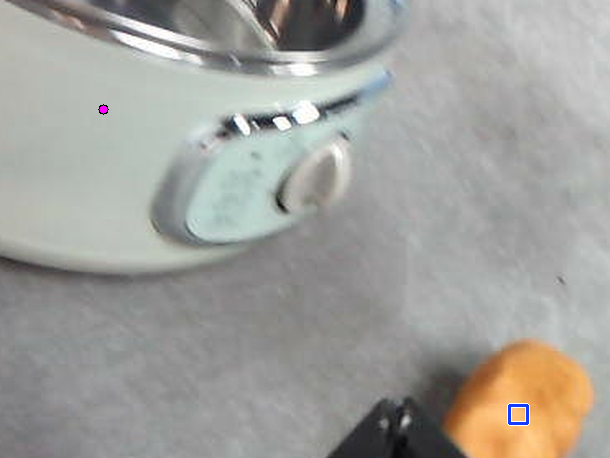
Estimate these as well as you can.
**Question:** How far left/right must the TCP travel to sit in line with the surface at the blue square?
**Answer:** Centering the tool tip on the surface at the blue square calls for a sideways translation of 5.7cm to the right.

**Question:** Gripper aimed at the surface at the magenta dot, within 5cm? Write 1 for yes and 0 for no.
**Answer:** 0

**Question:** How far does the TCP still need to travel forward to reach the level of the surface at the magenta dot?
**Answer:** The gripper's remaining advance to be level with the surface at the magenta dot is 13.3cm.

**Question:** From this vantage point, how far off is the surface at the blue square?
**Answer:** The z-distance from the camera to the surface at the blue square is 34.8cm.

